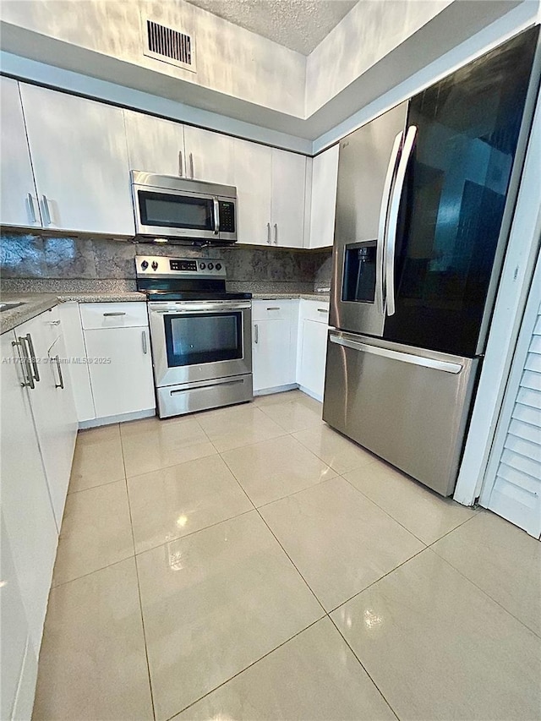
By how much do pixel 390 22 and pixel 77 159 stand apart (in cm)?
193

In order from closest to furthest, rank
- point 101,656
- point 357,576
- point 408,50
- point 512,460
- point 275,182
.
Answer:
1. point 101,656
2. point 357,576
3. point 512,460
4. point 408,50
5. point 275,182

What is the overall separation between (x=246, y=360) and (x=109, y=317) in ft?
3.42

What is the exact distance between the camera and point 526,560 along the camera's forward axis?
1.15 meters

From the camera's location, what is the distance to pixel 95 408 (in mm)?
2062

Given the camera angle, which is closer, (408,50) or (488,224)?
(488,224)

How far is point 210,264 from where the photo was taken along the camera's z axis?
2.64 m

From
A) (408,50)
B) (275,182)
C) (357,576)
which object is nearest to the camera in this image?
(357,576)

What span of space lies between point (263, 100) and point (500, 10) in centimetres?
133

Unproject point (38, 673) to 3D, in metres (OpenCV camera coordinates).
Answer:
(-0.62, 0.84, 0.81)

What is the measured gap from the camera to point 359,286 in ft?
5.83

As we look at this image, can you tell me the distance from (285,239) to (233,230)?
0.55 metres

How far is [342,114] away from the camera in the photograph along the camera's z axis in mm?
2230

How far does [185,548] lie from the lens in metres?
1.19

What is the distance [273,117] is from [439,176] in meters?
1.57

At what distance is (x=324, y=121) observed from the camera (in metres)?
2.33

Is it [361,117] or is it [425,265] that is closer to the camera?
[425,265]

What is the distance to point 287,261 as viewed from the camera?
3.11 m

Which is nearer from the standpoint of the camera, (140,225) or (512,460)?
(512,460)

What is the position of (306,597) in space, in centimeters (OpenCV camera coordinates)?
(12, 79, 101)

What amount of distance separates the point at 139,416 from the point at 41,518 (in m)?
1.36

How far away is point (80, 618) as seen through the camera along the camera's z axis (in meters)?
0.94

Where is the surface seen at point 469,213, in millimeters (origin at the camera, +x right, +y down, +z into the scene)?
(796, -588, 1211)
